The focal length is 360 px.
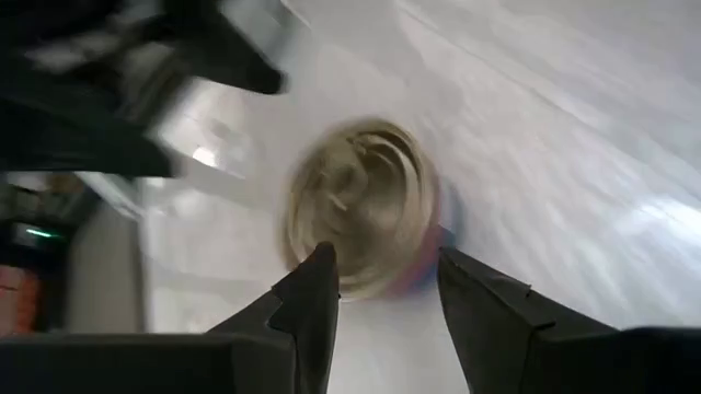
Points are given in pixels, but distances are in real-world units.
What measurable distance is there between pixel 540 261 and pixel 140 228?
17.77 inches

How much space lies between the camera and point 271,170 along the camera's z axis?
0.303m

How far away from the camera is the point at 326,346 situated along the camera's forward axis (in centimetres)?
9.1

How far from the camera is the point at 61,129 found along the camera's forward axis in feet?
0.437

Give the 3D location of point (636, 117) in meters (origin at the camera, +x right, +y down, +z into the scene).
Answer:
(0.116, -0.033, 0.145)

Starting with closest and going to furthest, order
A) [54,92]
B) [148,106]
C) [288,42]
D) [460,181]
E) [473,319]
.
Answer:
[473,319] < [54,92] < [460,181] < [288,42] < [148,106]

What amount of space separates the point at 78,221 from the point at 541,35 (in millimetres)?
656

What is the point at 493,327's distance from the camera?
0.073 metres

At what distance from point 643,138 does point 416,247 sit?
0.333 ft

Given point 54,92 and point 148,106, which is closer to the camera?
point 54,92

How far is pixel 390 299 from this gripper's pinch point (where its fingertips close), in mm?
90

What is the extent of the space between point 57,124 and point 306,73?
0.211 meters

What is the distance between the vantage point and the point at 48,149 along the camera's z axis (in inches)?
5.44

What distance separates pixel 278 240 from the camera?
0.266 meters

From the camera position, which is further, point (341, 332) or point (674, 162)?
point (341, 332)

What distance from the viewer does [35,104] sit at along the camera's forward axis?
12.3 cm

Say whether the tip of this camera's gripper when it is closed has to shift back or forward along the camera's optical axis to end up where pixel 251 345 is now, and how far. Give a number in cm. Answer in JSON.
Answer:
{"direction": "back", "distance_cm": 6.7}

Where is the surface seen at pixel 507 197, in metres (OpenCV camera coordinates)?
(0.073, 0.000, 0.169)

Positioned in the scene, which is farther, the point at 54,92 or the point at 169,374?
the point at 54,92

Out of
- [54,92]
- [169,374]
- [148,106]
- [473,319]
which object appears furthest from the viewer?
[148,106]

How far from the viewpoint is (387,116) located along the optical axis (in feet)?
0.775

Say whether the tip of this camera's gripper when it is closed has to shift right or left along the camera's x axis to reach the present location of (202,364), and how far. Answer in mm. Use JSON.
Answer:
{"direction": "left", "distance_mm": 26}

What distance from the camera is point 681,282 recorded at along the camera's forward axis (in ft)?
0.398

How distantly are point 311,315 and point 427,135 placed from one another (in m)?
0.160

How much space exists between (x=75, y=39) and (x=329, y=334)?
0.598 ft

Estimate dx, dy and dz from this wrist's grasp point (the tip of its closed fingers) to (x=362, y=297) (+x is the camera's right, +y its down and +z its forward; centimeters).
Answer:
(-0.8, 2.4, 4.4)

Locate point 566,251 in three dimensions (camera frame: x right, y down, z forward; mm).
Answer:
(88, 22, 146)
